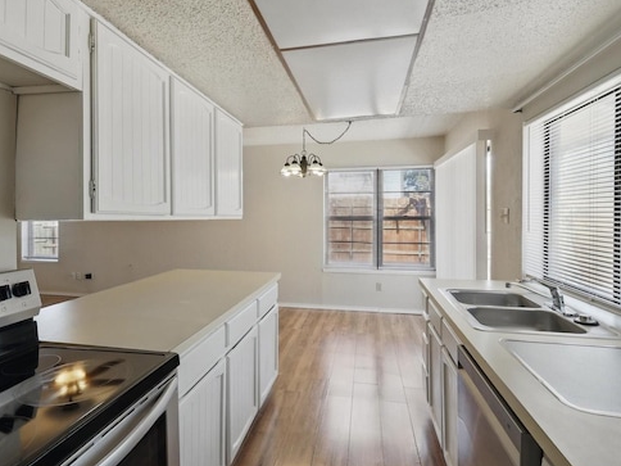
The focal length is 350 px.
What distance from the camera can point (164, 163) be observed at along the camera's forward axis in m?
1.86

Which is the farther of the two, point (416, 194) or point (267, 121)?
point (416, 194)

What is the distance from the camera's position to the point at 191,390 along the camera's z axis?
1392mm

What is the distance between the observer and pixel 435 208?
4.89 meters

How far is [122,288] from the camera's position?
7.34ft

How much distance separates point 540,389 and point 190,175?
1.97 metres

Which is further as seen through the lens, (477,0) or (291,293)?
(291,293)

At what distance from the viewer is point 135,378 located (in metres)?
1.01

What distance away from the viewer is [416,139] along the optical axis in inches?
195

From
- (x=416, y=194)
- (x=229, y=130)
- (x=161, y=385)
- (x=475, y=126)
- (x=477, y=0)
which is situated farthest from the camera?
(x=416, y=194)

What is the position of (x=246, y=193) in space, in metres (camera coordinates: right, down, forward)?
(-1.01, -0.63, 5.28)

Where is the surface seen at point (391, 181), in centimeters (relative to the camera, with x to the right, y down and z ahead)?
(115, -75, 510)

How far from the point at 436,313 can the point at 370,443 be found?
0.92 meters

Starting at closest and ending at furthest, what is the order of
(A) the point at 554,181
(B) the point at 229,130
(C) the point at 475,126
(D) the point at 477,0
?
(D) the point at 477,0 → (A) the point at 554,181 → (B) the point at 229,130 → (C) the point at 475,126

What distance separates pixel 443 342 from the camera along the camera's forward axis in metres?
1.94

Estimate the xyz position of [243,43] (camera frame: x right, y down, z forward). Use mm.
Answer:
(-323, -897, 1574)

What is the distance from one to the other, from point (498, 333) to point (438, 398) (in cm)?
79

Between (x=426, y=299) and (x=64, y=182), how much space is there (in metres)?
2.20

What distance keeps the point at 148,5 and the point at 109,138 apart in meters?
0.55

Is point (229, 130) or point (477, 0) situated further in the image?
point (229, 130)

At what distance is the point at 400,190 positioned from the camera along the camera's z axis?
511cm

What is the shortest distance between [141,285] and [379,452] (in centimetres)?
184

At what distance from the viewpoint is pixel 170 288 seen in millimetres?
2267
